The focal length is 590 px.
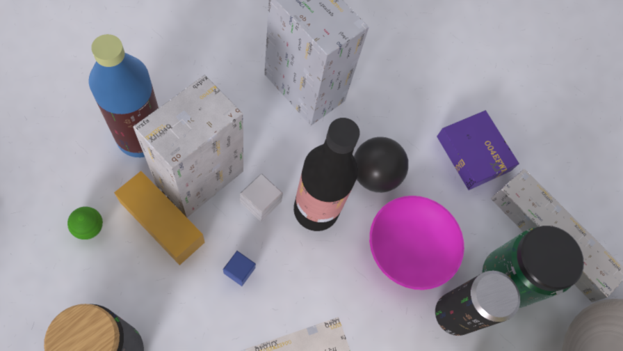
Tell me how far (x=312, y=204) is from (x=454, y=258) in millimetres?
206

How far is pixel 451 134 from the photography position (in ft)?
2.615

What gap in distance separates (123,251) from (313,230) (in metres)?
0.236

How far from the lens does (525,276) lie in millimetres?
656

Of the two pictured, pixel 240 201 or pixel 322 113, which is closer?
pixel 240 201

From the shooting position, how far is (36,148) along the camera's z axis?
75.8 cm

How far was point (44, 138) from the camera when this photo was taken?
764 mm

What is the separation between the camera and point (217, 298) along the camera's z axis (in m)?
0.713

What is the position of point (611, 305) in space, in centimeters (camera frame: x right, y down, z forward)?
(37.1, 16.0, 72.9)

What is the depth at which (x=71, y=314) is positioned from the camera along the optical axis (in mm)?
550

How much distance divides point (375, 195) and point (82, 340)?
40.1 cm

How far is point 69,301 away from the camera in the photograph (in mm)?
694

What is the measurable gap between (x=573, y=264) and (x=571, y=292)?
12.9 cm

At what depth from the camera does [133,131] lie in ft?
2.291

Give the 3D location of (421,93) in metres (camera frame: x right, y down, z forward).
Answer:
(0.157, -0.117, 0.848)

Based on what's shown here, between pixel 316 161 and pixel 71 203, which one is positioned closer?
pixel 316 161

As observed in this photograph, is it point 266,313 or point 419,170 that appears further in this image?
point 419,170

